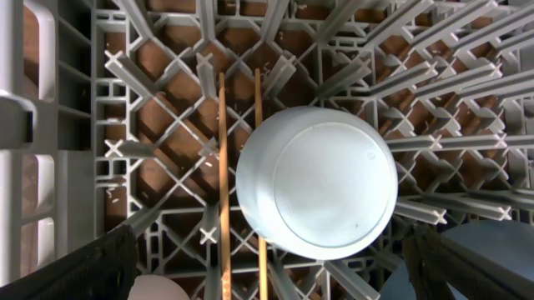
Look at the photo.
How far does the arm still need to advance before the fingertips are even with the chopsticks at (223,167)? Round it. Roughly 13 centimeters ahead of the tips.
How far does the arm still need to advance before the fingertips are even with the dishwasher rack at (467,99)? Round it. Roughly 21 centimeters ahead of the tips.
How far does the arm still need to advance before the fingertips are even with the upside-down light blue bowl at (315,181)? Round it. Roughly 8 centimeters ahead of the tips.
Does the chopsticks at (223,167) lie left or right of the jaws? The answer is left.
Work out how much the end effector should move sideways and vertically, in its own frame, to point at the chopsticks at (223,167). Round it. It's 4 centimeters left and 4 centimeters down.
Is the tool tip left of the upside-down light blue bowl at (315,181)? yes
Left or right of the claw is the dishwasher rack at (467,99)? Right, judging by the image.
